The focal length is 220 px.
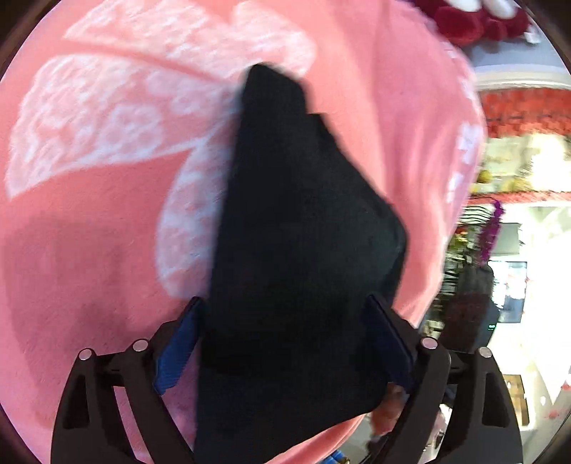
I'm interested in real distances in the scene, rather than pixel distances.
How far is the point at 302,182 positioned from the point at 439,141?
16.40 inches

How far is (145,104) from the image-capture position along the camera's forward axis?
75 mm

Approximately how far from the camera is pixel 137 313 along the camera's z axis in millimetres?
77

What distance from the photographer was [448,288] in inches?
84.36

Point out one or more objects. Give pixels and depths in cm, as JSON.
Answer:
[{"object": "small black garment", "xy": [303, 257], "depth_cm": 12.3}, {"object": "pink blanket", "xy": [107, 268], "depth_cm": 6.8}]

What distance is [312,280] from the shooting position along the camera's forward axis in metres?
0.126

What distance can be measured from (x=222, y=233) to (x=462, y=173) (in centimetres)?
59.0

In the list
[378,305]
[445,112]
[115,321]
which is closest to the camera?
[115,321]

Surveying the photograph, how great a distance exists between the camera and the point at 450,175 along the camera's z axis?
392mm

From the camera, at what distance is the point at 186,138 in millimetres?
93

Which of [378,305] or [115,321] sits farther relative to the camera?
[378,305]

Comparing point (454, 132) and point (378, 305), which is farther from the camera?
point (454, 132)

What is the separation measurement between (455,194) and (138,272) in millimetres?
629

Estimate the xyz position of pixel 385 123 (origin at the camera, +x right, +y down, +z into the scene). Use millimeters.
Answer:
(181, -210, 332)

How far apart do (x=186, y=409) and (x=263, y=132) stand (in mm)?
170

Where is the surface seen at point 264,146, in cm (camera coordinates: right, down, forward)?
(-1.3, -5.2, 11.6)

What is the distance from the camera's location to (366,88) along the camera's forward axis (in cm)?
28.2

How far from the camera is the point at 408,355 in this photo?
6.5 centimetres
